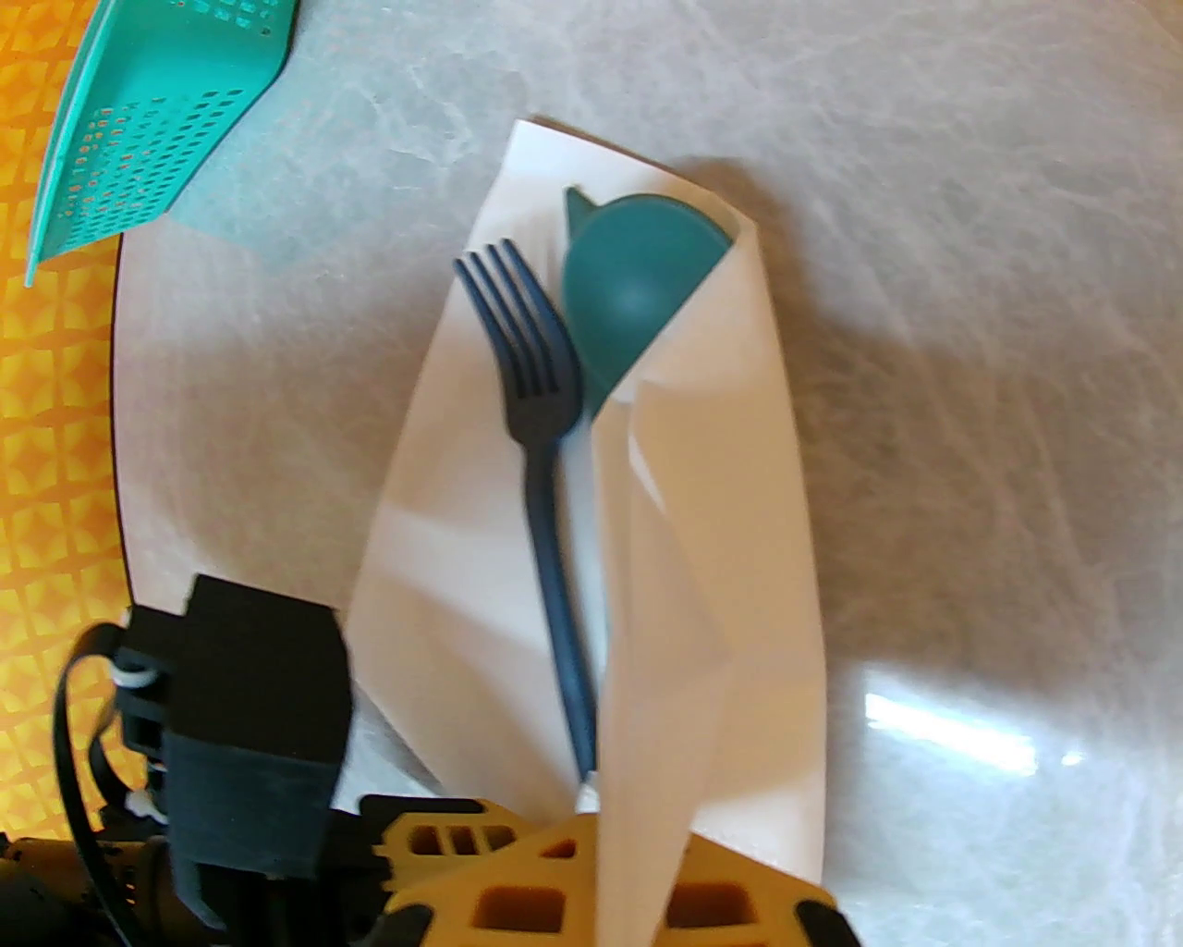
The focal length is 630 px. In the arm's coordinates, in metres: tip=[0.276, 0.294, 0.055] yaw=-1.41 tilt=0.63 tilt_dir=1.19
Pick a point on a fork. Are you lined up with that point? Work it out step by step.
Fork: at (528, 333)
Spot straight below the gripper: (732, 691)
Error right in the picture ≈ -0.046 m
Error up in the picture ≈ 0.079 m
Picture right, in the arm's axes = (cos(yaw), sin(yaw)) = (cos(-1.41), sin(-1.41)) = (0.160, -0.987)
Picture up, in the arm's axes = (-sin(yaw), cos(yaw)) = (0.987, 0.160)
Move = error right × picture right + error up × picture up = -0.046 × (0.160, -0.987) + 0.079 × (0.987, 0.160) = (0.071, 0.058) m
Goal = tip + move = (0.276, 0.294) + (0.071, 0.058) = (0.347, 0.352) m
Length of the move = √(0.071² + 0.058²) = 0.092 m
Lined up (within 0.02 m)? 0.092 ≥ 0.02, so no
